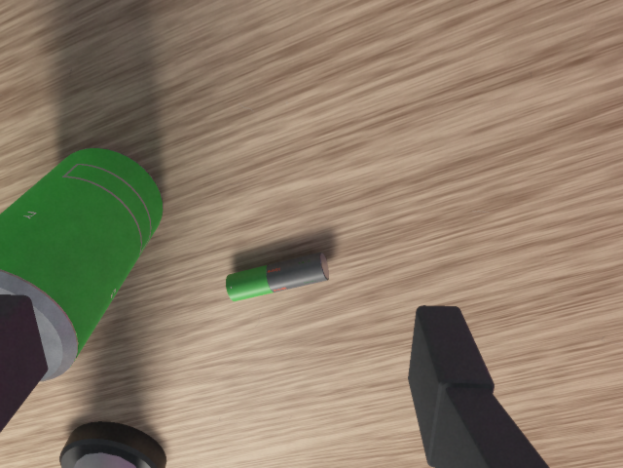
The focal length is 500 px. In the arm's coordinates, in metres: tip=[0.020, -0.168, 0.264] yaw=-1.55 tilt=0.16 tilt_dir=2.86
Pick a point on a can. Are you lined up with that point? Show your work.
Can: at (77, 245)
Going straight down, the gripper lands at: (298, 97)
Offset right in the picture: about -0.091 m
Offset up in the picture: about -0.042 m
Picture right, in the arm's axes = (cos(yaw), sin(yaw)) = (cos(-1.55), sin(-1.55)) = (0.021, -1.000)
Picture up, in the arm's axes = (-sin(yaw), cos(yaw)) = (1.000, 0.021)
Move = offset right * picture right + offset up * picture up = -0.091 * (0.021, -1.000) + (-0.042) * (1.000, 0.021) = (-0.044, 0.090) m
New position = tip + move = (0.020, -0.168) + (-0.044, 0.090) = (-0.024, -0.078) m
Distance to move = sqrt((-0.044)^2 + 0.090^2) = 0.100 m
Lined up (within 0.02 m)? 0.100 >= 0.02, so no
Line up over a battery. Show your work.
Battery: at (277, 277)
Going straight down, the gripper lands at: (298, 97)
Offset right in the picture: about -0.012 m
Offset up in the picture: about -0.109 m
Picture right, in the arm's axes = (cos(yaw), sin(yaw)) = (cos(-1.55), sin(-1.55)) = (0.021, -1.000)
Picture up, in the arm's axes = (-sin(yaw), cos(yaw)) = (1.000, 0.021)
Move = offset right * picture right + offset up * picture up = -0.012 * (0.021, -1.000) + (-0.109) * (1.000, 0.021) = (-0.109, 0.010) m
New position = tip + move = (0.020, -0.168) + (-0.109, 0.010) = (-0.089, -0.158) m
Distance to move = sqrt((-0.109)^2 + 0.010^2) = 0.109 m
Lined up before the move (within 0.02 m)? 0.109 >= 0.02, so no
